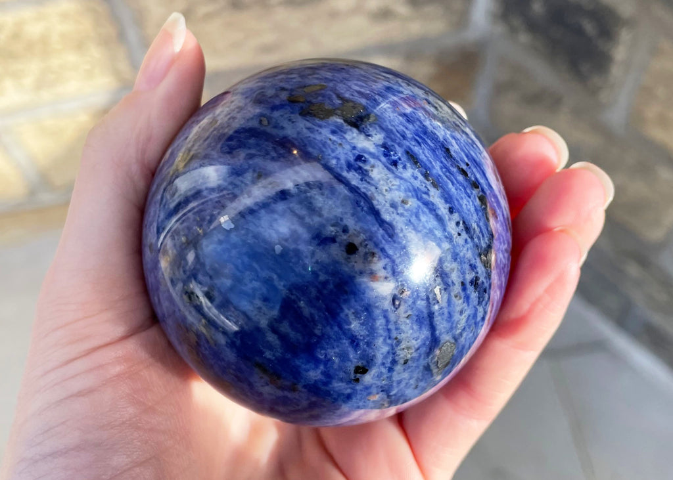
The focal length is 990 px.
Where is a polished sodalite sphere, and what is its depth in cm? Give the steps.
Location: (326, 243)
Opposite edges: (153, 305), (498, 178)
Size in the image = sqrt((498 - 153)^2 + (305 - 178)^2) = 368 px
Real size: about 7.4 cm
Distance = focal length * real size / size in the image = 990 * 7.4 / 368 = 19.9 cm
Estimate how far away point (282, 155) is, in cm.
19.7
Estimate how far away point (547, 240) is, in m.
0.235
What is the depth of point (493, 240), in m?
0.208
